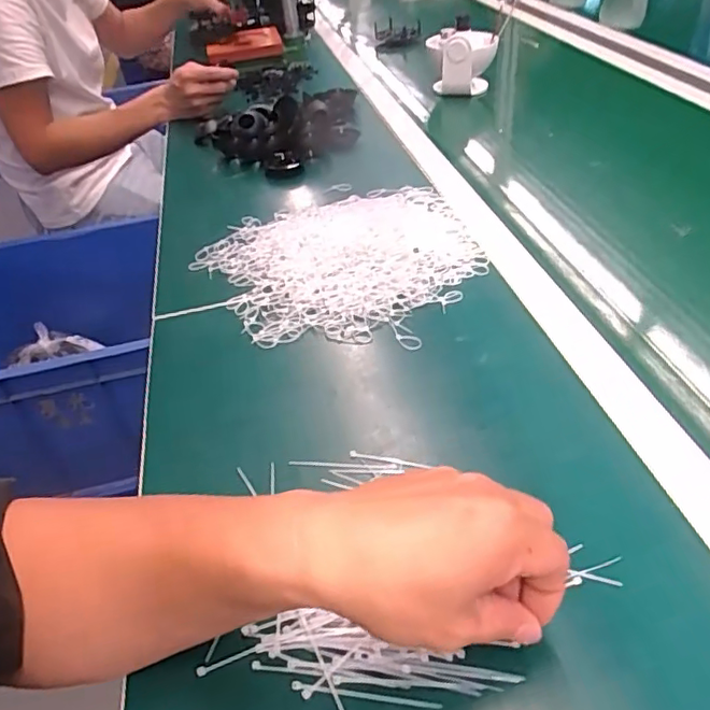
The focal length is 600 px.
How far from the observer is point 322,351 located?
1.753 ft

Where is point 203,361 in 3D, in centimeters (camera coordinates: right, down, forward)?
(-13.7, 0.6, 54.2)

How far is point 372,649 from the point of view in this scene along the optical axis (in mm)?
326

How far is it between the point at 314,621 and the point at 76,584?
129mm

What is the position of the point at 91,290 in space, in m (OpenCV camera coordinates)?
(-0.532, -0.130, 1.208)

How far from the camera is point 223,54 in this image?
120.8 centimetres

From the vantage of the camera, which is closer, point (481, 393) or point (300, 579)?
point (300, 579)

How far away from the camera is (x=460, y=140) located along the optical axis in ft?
3.384

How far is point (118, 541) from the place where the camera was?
29.3cm

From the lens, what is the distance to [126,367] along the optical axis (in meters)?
0.873

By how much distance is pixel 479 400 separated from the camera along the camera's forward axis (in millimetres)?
464

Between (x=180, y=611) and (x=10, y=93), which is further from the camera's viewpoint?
(x=10, y=93)

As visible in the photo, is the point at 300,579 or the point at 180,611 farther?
the point at 180,611

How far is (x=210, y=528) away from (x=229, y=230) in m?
0.501

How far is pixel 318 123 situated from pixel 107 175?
608 millimetres

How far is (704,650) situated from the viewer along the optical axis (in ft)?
1.029

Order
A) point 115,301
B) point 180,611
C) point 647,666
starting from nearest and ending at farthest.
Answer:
point 180,611 → point 647,666 → point 115,301

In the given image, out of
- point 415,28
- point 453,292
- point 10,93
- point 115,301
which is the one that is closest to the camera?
point 453,292

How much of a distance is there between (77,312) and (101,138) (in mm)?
349

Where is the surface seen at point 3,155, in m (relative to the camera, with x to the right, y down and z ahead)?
(-0.686, -0.390, 1.166)

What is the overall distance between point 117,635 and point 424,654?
15.8 centimetres

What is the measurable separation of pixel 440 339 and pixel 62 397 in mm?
629

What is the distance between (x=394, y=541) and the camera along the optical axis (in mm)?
252
